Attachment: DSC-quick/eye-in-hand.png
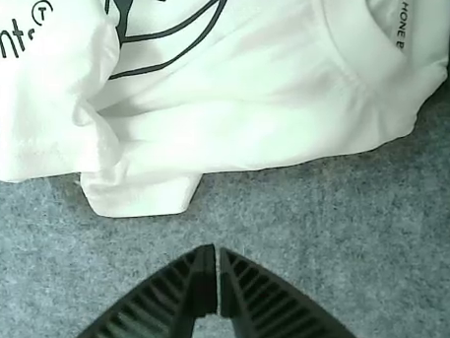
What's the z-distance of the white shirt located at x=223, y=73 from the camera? 20.4 centimeters
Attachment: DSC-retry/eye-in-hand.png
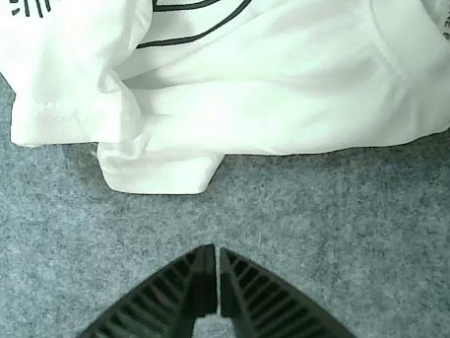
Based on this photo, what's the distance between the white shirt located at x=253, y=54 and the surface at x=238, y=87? 1.5 centimeters
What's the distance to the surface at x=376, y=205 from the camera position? 20.2 centimeters
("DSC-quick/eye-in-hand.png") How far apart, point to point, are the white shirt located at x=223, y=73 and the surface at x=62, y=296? 15.9 centimeters
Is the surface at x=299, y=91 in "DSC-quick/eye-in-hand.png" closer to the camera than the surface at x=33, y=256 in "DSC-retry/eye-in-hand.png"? yes
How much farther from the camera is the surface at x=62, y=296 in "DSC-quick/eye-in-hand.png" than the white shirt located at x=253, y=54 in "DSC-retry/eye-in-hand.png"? 6.3 centimeters
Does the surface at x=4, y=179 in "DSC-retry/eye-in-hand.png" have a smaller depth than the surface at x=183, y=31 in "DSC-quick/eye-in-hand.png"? no
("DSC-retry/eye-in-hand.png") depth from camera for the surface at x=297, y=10 18.8 centimeters
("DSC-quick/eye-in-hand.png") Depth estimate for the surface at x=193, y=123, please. 20.9 centimeters
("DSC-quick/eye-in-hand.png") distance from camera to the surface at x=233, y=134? 20.3 centimeters
